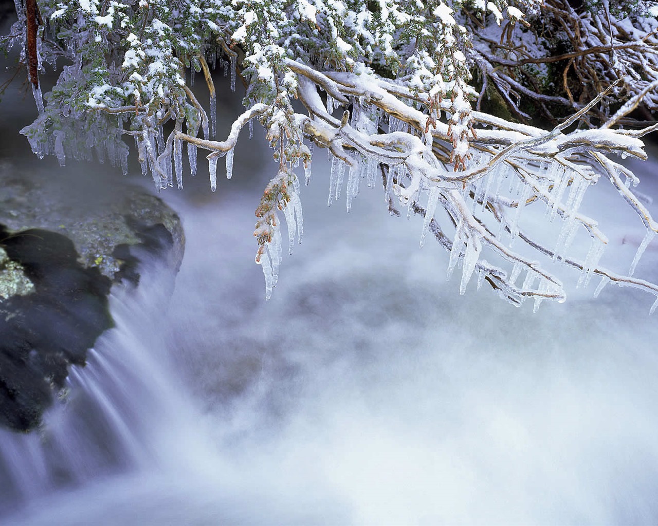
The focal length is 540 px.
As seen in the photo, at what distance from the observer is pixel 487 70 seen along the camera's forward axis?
498cm

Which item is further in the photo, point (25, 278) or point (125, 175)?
point (125, 175)

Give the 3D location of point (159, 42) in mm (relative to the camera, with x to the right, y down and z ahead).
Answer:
(-936, -1217, 2980)

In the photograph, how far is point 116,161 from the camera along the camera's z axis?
4.35m

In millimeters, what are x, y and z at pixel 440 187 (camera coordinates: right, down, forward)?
(521, -355, 2527)

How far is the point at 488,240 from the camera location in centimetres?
282

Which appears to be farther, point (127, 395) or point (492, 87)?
point (492, 87)

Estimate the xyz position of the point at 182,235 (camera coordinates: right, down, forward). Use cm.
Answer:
(-110, -21, 405)

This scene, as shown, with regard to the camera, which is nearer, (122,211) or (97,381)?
(97,381)

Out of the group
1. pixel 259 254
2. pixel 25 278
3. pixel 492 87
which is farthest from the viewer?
pixel 492 87

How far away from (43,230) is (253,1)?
1944 millimetres

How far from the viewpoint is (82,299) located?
3.16 meters

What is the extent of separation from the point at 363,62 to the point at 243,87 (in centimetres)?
265

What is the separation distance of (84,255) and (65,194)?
0.70 metres

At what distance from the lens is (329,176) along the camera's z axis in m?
5.35

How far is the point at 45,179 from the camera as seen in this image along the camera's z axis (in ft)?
12.9

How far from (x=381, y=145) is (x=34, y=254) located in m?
2.16

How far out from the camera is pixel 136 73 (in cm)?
285

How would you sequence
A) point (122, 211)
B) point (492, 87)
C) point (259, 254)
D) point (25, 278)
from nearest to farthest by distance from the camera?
point (259, 254), point (25, 278), point (122, 211), point (492, 87)

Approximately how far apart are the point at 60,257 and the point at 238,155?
221 cm

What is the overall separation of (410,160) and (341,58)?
3.59 feet

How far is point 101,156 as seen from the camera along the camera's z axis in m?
3.83

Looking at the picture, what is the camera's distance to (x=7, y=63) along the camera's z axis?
5270 mm
